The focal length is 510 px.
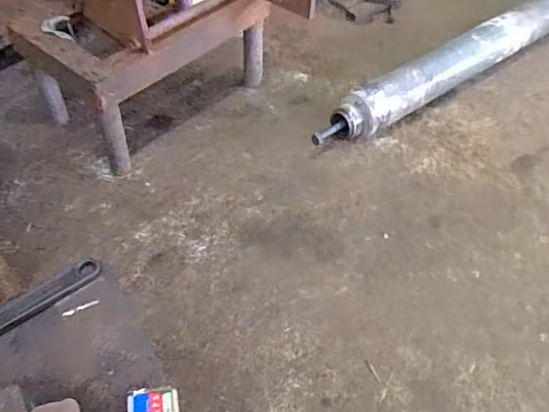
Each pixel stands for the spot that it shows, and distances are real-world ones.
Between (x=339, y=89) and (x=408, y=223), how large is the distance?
59.4cm

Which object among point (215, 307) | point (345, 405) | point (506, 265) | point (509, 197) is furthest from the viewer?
point (509, 197)

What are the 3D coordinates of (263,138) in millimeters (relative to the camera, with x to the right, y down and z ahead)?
(-35, -192, 1518)

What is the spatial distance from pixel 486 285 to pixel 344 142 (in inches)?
22.32

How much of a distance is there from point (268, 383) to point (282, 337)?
0.109 metres

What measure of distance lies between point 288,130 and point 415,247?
53.9 cm

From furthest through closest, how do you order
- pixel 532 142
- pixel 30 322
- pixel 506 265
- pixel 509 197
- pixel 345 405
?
1. pixel 532 142
2. pixel 509 197
3. pixel 506 265
4. pixel 345 405
5. pixel 30 322

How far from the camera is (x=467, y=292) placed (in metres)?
1.150

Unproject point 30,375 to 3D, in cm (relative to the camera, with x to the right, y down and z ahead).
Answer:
(-30.9, 21.4, 60.3)

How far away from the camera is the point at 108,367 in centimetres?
61.3

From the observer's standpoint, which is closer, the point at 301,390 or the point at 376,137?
the point at 301,390

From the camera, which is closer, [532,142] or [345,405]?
[345,405]

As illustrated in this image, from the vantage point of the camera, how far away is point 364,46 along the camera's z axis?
6.075ft

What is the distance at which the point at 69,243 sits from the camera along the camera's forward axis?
45.33 inches

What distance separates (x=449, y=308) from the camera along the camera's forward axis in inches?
44.04

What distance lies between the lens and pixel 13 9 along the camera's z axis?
1791 millimetres

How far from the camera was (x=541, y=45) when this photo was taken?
1.850 m

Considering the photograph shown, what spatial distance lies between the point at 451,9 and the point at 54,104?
4.911 feet

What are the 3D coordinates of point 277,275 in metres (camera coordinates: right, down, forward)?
(0.005, 0.162, 1.158)

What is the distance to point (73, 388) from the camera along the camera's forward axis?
1.958 ft

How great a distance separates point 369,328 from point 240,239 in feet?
1.225

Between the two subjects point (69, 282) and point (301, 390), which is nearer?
point (69, 282)

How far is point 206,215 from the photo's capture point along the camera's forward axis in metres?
1.289
